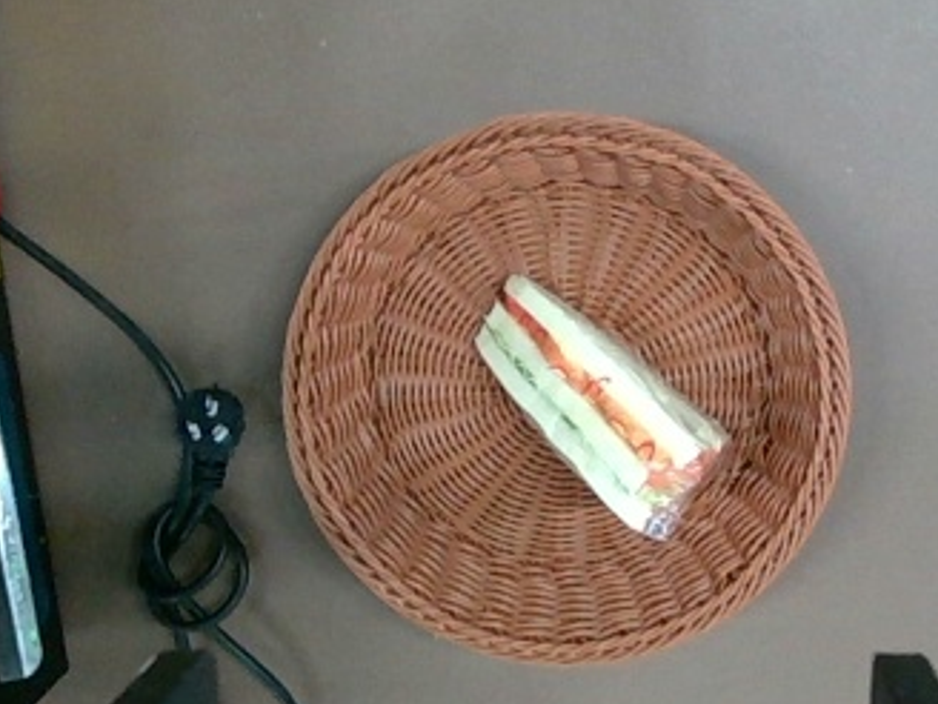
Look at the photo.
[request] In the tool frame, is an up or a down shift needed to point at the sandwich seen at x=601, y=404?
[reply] down
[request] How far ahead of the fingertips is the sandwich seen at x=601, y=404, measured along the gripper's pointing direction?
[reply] 14.1 inches
